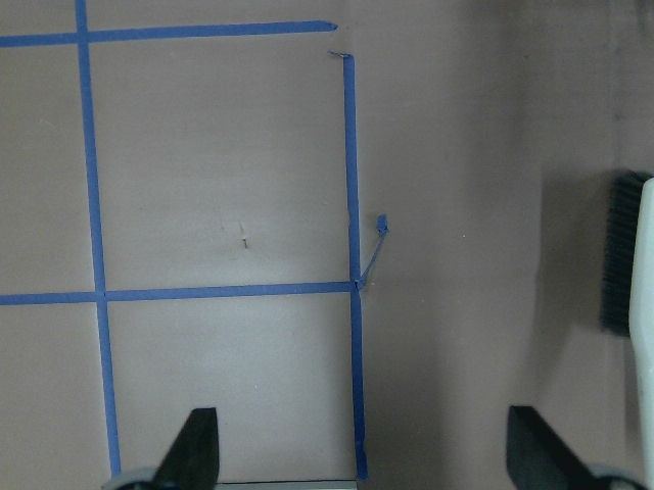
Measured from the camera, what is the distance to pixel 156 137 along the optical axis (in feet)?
1.43

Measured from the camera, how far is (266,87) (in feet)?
1.42

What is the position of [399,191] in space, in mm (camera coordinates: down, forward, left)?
(-52, 440, -64)

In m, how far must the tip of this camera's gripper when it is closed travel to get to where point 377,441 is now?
0.33

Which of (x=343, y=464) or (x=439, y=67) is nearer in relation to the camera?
(x=439, y=67)

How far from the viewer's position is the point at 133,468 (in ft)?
1.52

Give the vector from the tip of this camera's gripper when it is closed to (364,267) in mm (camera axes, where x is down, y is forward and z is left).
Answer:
(-38, 286, -20)

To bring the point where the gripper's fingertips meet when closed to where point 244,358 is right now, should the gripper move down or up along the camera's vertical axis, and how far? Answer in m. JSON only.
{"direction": "down", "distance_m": 0.050}

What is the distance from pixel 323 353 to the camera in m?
0.45

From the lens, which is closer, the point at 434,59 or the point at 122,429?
the point at 434,59

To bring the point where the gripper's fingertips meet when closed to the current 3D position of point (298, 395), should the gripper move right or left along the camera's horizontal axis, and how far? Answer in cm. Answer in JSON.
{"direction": "left", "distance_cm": 4.2}

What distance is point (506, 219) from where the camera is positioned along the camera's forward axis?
1.449 ft

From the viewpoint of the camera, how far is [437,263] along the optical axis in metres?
0.45

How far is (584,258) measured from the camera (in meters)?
0.45

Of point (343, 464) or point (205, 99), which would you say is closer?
point (205, 99)

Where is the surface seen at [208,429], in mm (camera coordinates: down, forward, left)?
(51, 133, 34)

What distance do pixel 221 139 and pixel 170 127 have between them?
1.90 inches

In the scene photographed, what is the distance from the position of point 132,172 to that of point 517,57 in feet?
1.21

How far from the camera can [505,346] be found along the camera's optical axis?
1.481 feet

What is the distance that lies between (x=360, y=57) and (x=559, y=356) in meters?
0.34

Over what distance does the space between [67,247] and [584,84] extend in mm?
501

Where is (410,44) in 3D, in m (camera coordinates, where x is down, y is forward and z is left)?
(-0.184, 0.430, -0.073)

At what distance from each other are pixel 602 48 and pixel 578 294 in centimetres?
22.7

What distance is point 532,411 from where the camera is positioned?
0.14 metres

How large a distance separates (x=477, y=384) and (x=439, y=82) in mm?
286
